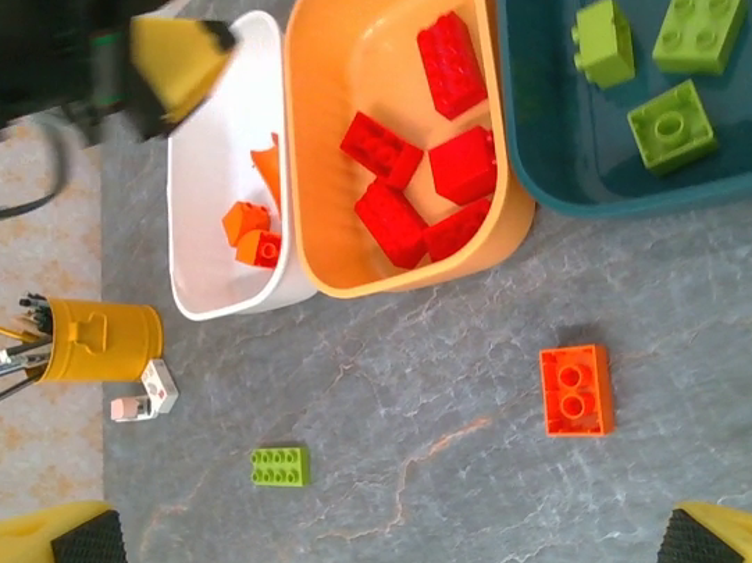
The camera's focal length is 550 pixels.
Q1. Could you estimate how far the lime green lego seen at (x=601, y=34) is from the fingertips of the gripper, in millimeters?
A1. 291 mm

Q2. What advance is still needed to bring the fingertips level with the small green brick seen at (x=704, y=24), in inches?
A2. 9.2 in

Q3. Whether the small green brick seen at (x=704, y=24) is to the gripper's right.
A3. yes

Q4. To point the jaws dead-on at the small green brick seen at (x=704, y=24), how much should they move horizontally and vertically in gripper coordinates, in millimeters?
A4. right 155 mm; up 89 mm

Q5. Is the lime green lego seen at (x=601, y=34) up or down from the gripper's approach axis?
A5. up

